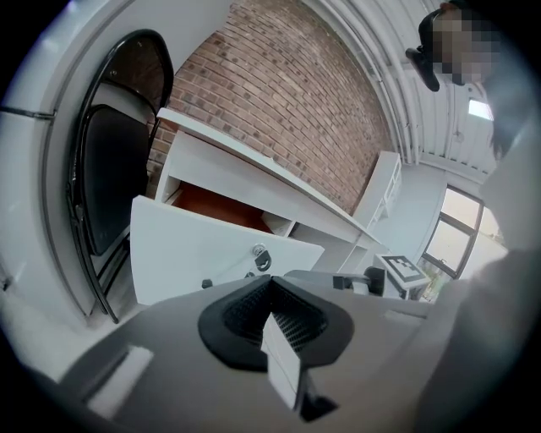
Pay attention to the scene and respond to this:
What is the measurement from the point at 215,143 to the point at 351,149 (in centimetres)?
147.7

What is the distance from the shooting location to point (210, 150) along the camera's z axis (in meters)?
0.198

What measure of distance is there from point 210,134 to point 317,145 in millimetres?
1035

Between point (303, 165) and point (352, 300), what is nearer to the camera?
point (352, 300)

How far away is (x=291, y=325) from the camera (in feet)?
0.258

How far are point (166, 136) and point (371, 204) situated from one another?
2035 mm

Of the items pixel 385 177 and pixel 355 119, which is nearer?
pixel 355 119

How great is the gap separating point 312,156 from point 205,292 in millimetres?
1103

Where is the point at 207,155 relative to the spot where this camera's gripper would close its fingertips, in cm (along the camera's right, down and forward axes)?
(-11.9, -15.8, 9.0)

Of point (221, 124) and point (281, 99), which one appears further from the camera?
point (281, 99)

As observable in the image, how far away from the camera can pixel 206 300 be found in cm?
6.3

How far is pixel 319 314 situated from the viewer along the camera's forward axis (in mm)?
55

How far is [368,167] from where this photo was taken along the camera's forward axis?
1422 mm

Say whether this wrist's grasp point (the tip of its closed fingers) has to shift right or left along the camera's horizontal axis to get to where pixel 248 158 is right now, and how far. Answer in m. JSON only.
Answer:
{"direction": "left", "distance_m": 0.044}

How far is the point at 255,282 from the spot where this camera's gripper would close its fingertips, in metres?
0.025

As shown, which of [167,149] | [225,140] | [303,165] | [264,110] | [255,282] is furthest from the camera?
[303,165]

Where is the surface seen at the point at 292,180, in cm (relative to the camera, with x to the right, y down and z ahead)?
(3.8, -6.1, 22.3)

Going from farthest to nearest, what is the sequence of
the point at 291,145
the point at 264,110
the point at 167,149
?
the point at 291,145, the point at 264,110, the point at 167,149

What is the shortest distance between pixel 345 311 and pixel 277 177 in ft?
0.788

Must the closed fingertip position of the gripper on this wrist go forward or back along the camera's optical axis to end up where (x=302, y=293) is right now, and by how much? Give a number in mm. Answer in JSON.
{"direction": "back", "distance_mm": 33}

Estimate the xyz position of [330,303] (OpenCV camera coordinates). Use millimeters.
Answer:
(35, 52, 62)

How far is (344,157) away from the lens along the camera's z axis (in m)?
1.141

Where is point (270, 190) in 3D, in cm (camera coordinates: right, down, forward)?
(-0.1, -5.3, 28.0)

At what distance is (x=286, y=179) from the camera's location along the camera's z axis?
228 mm

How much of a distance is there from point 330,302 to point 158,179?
859 mm

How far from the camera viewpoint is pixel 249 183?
255 mm

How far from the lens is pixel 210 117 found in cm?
56.4
